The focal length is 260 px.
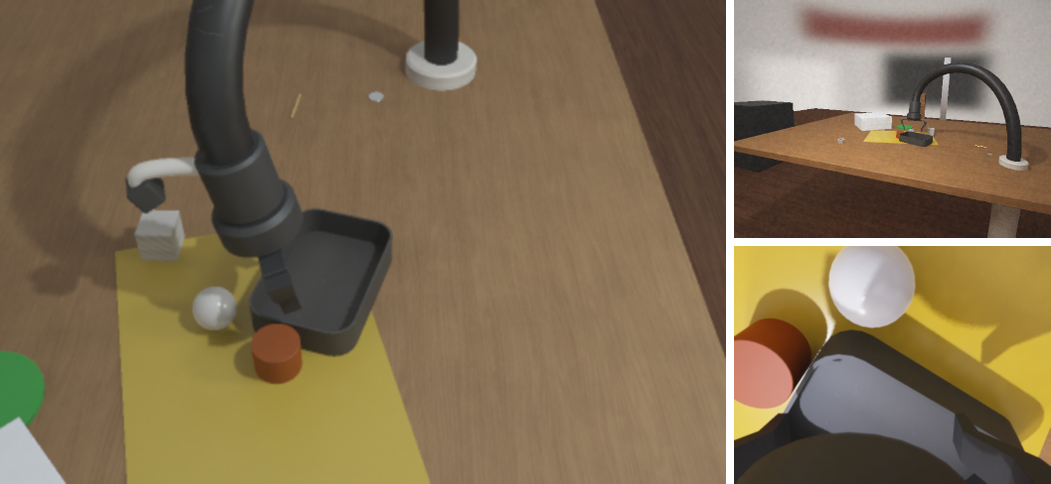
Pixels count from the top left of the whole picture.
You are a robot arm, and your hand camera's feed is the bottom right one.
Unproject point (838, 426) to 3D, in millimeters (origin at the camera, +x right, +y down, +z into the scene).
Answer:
(-39, 44, 191)

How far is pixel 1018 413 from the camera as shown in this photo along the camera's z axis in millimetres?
181

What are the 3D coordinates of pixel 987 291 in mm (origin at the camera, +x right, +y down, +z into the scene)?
(51, -40, 142)

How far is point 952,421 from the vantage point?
0.18 m

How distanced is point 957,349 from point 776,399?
10.8 cm

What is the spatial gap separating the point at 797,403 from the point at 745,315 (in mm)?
65

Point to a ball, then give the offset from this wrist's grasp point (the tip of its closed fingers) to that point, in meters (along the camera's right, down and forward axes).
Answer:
(872,284), offset (0.003, -0.064, -0.030)

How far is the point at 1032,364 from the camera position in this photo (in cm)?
16.2

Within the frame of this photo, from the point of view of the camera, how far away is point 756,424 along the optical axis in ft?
0.65

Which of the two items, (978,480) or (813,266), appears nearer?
(813,266)

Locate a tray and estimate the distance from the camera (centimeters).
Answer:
(885, 403), 17.8 centimeters

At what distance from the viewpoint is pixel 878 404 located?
17.9 cm

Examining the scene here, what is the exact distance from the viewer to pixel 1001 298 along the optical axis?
14.4cm

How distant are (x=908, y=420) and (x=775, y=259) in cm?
12.7

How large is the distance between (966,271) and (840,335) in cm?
7.7

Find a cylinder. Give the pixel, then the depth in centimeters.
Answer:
(768, 362), 13.4 centimeters

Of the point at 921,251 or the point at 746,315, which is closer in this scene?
the point at 921,251

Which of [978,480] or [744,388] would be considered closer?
[744,388]

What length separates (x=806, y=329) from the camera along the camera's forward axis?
0.16 meters

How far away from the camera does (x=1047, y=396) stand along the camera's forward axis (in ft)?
0.57
